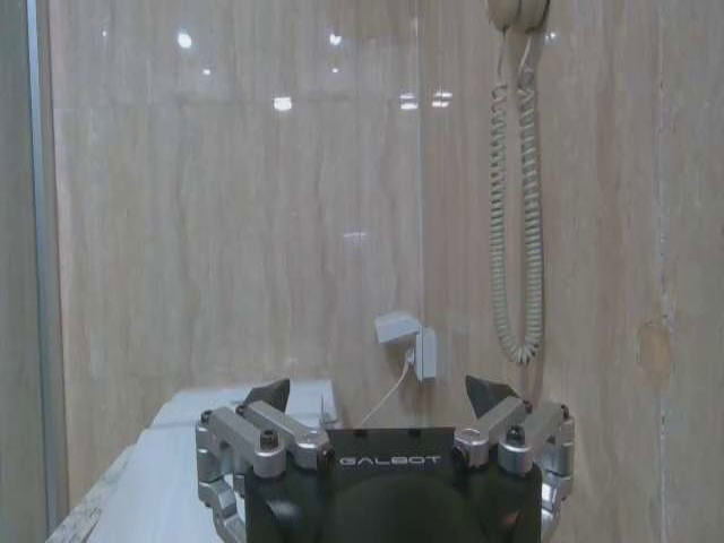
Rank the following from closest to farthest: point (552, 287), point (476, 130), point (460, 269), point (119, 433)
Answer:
point (552, 287) → point (476, 130) → point (460, 269) → point (119, 433)

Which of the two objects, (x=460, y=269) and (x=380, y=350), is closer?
(x=460, y=269)

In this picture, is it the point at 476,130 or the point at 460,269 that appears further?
the point at 460,269

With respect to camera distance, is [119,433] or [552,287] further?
[119,433]

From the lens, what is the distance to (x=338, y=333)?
105.5cm

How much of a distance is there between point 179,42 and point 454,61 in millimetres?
797

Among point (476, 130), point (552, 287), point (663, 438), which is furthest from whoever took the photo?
point (476, 130)

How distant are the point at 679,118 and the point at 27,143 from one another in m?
1.362

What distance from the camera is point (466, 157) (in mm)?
697

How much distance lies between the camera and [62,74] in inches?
40.53

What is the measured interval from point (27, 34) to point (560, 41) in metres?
1.302

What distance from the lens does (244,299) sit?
1.056 meters

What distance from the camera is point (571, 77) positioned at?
36.7 centimetres

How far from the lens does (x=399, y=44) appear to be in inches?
42.59

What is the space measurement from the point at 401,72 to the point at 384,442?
42.43 inches

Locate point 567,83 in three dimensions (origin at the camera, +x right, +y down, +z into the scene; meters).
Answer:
(0.208, -0.150, 0.375)

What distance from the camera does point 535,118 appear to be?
41.5 cm

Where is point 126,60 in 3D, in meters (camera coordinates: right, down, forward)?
(-0.687, -0.464, 1.037)

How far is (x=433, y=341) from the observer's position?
954 mm

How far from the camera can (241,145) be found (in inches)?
41.50

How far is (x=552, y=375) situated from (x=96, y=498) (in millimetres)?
781

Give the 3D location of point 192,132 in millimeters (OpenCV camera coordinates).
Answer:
(-498, -310, 1045)

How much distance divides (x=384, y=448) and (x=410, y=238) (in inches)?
37.74
